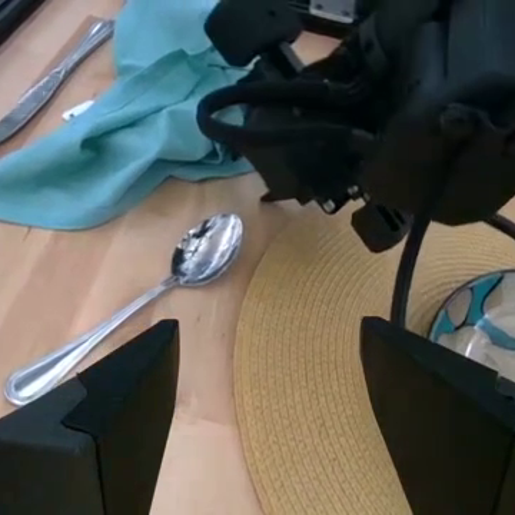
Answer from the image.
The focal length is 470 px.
- With pixel x increasing to the right, is the image centre's x minus the cloth seen at (85, 173)'s x-coordinate positive or negative?
- Positive
- Would the plate seen at (509, 321) mostly fit inside a crop of the image's left half?
- No
